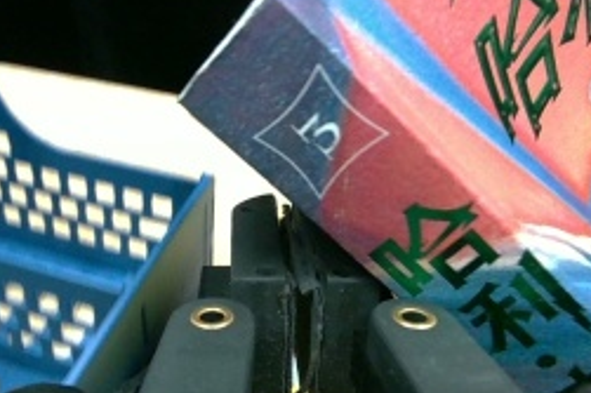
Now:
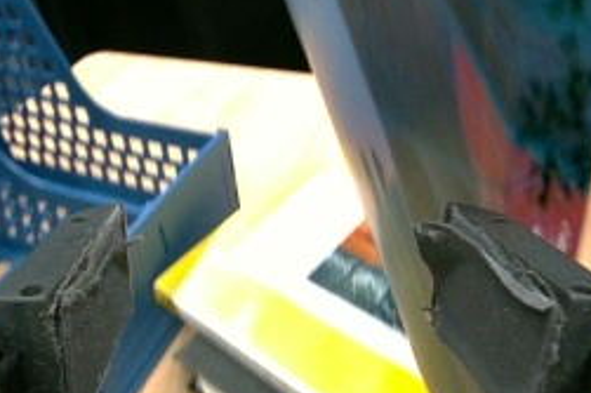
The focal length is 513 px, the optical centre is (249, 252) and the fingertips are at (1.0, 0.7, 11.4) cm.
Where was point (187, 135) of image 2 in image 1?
[158, 179]
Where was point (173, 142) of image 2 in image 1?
[132, 185]
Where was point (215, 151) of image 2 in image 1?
[200, 203]
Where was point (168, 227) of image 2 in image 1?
[150, 306]
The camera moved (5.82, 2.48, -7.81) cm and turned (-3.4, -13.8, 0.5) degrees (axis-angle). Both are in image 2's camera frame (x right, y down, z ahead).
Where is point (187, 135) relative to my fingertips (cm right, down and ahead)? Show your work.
Same point in image 1: (158, 179)
Lens distortion: small
Corrected for the turn = (158, 179) rotated by (3.4, 13.8, -0.5) degrees = (282, 149)
Parallax in x = 282 − 187 = 95 px
Pixels from centre = 282 − 249 = 33 px
Depth = (focal length × move right − pixels from centre × move ahead) / parallax = (513 × 5.82 − 33 × (-7.81)) / 95 = (2985.66 − (-257.73)) / 95 = 3243.39 / 95 = 34.1 cm
Right of the camera = (x − centre x) × depth / focal length = (187 − 249) × 34.1 / 513 = -4.1 cm
Down from the camera = (y − centre y) × depth / focal length = (135 − 252) × 34.1 / 513 = -7.8 cm
From the fingertips = (right, down, depth) − fingertips = (-4.1, -7.8, 34.1) − (1.0, 0.7, 11.4) = (-5.1, -8.5, 22.7) cm
Between the fingers? no
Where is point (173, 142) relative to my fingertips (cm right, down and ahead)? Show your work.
Same point in image 1: (132, 185)
Lens distortion: small
Corrected for the turn = (132, 185) rotated by (3.4, 13.8, -0.5) degrees = (256, 156)
Parallax in x = 256 − 173 = 83 px
Pixels from centre = 256 − 249 = 7 px
Depth = (focal length × move right − pixels from centre × move ahead) / parallax = (513 × 5.82 − 7 × (-7.81)) / 83 = (2985.66 − (-54.67)) / 83 = 3040.33 / 83 = 36.6 cm
Right of the camera = (x − centre x) × depth / focal length = (173 − 249) × 36.6 / 513 = -5.4 cm
Down from the camera = (y − centre y) × depth / focal length = (142 − 252) × 36.6 / 513 = -7.8 cm
From the fingertips = (right, down, depth) − fingertips = (-5.4, -7.8, 36.6) − (1.0, 0.7, 11.4) = (-6.4, -8.5, 25.2) cm
Between the fingers? no
